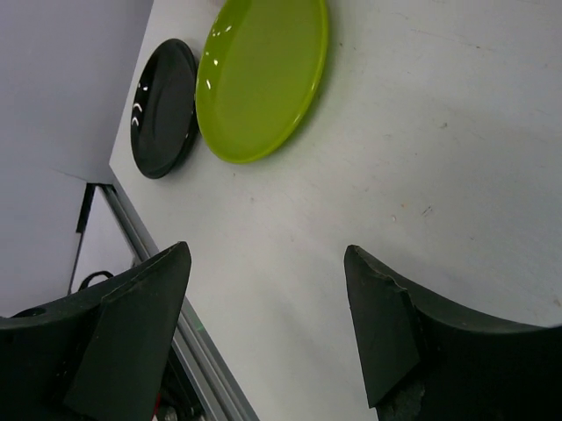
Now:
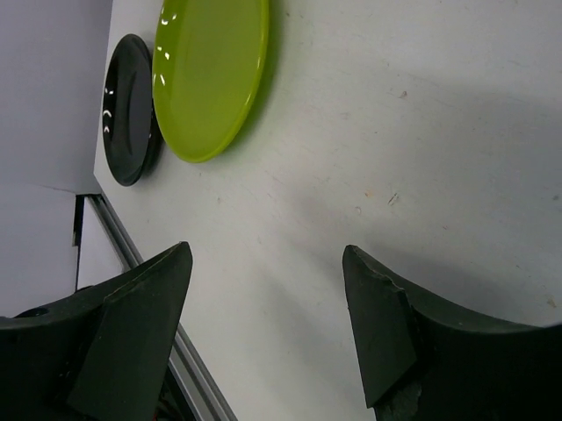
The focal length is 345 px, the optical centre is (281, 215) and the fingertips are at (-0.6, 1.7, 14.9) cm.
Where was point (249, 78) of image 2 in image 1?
[299, 95]
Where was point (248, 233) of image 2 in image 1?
[280, 232]
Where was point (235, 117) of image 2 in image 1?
[284, 128]
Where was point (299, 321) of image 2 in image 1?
[324, 316]
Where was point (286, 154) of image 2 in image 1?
[327, 165]
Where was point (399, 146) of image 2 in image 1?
[436, 167]
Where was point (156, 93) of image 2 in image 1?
[199, 96]
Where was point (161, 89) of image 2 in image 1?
[205, 93]
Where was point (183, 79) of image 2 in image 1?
[229, 86]
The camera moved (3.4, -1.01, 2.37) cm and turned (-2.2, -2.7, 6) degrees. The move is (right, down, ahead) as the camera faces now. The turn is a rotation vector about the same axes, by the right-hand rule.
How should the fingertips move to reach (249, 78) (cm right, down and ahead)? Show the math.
Match in image 1: (299, 95)
Lens distortion: small
Corrected for the turn = (299, 95) rotated by (2.2, 2.7, -6) degrees = (302, 77)
Disparity in x = 302 - 249 = 53 px
Pixels from centre = 302 - 281 = 21 px
Depth = (focal length × move right - pixels from centre × move ahead) / disparity = (345 × 3.4 - 21 × 2.37) / 53 = (1173 - 49.77) / 53 = 1123.23 / 53 = 21.2 cm
Right of the camera = (x - centre x) × depth / focal length = (249 - 281) × 21.2 / 345 = -2.0 cm
Down from the camera = (y - centre y) × depth / focal length = (78 - 215) × 21.2 / 345 = -8.4 cm
Offset = (right, down, depth) - fingertips = (-2.0, -8.4, 21.2) - (-0.6, 1.7, 14.9) = (-1.4, -10.1, 6.3) cm
Between the fingers? no
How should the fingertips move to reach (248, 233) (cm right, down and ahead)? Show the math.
Match in image 1: (280, 232)
Lens distortion: small
Corrected for the turn = (280, 232) rotated by (2.2, 2.7, -6) degrees = (297, 218)
Disparity in x = 297 - 248 = 49 px
Pixels from centre = 297 - 281 = 16 px
Depth = (focal length × move right - pixels from centre × move ahead) / disparity = (345 × 3.4 - 16 × 2.37) / 49 = (1173 - 37.92) / 49 = 1135.08 / 49 = 23.2 cm
Right of the camera = (x - centre x) × depth / focal length = (248 - 281) × 23.2 / 345 = -2.2 cm
Down from the camera = (y - centre y) × depth / focal length = (233 - 215) × 23.2 / 345 = 1.2 cm
Offset = (right, down, depth) - fingertips = (-2.2, 1.2, 23.2) - (-0.6, 1.7, 14.9) = (-1.6, -0.5, 8.3) cm
Between the fingers? no
